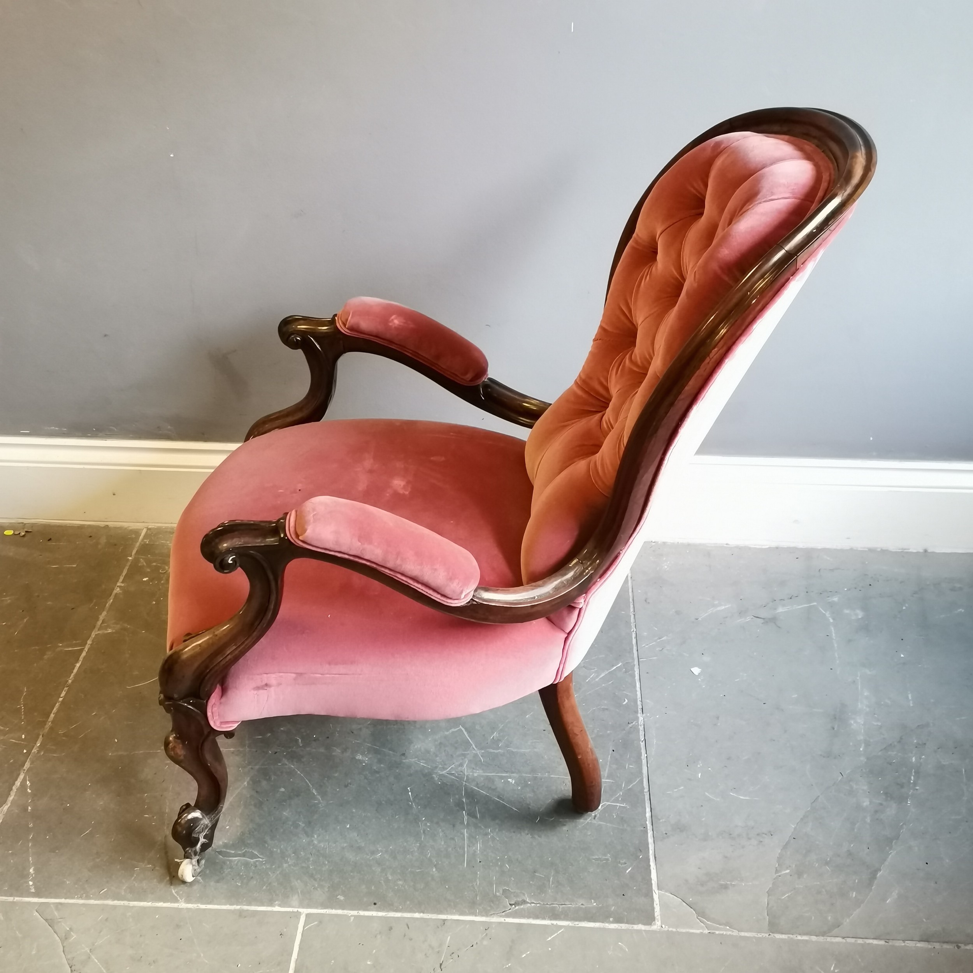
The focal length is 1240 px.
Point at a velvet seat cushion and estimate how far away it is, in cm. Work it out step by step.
Pixel: (352, 609)
Endpoints: (171, 580), (518, 574)
Apparent size = sqrt((518 - 171)^2 + (580 - 574)^2) = 347 px
True size ≈ 45.7 cm
Distance from the camera = focal length * true size / apparent size = 1240 * 45.7 / 347 = 163.3 cm
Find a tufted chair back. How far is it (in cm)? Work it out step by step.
Pixel: (662, 318)
Endpoints: (522, 567), (771, 135)
Apparent size = sqrt((771 - 522)^2 + (567 - 135)^2) = 499 px
True size ≈ 62.5 cm
Distance from the camera = focal length * true size / apparent size = 1240 * 62.5 / 499 = 155.3 cm
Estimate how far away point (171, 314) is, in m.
2.101
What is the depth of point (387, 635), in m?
1.575
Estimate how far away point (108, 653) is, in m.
2.118
